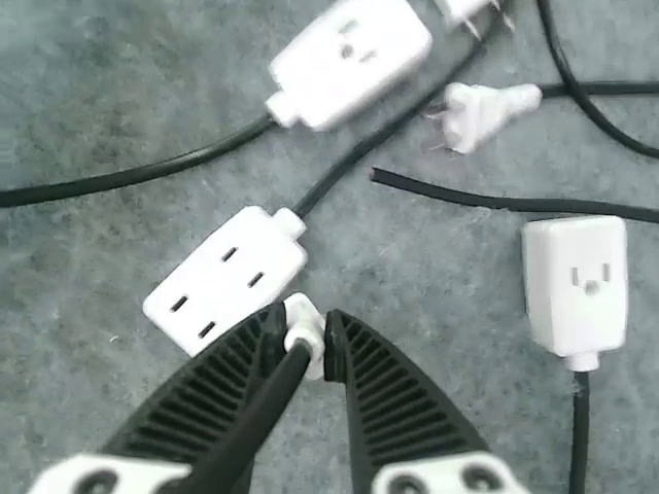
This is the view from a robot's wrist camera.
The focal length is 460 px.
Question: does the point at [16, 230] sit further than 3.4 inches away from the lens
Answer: yes

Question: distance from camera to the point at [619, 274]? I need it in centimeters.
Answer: 16.7 centimeters

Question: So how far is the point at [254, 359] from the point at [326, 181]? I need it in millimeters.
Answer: 87 millimeters

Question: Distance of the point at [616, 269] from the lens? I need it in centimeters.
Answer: 16.7 centimeters

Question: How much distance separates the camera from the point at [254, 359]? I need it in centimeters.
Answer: 10.8 centimeters

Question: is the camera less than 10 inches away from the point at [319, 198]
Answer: yes

